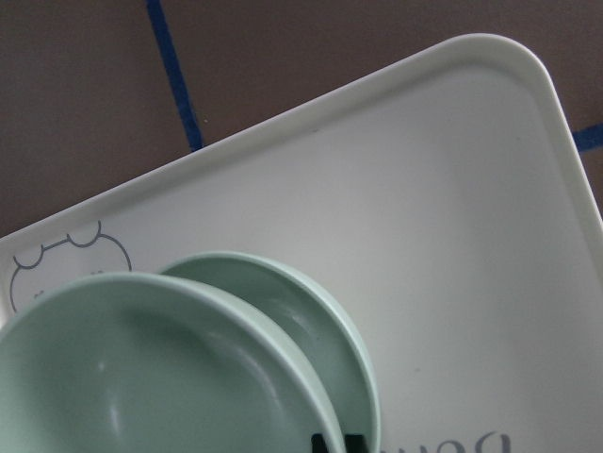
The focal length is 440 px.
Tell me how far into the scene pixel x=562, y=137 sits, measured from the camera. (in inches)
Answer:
7.5 inches
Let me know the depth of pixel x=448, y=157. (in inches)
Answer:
8.2 inches
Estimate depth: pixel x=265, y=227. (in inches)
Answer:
9.6 inches
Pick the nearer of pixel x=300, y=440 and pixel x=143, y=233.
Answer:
pixel x=300, y=440
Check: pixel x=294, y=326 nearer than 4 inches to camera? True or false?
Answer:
false
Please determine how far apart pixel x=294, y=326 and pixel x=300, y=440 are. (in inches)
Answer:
2.6 inches
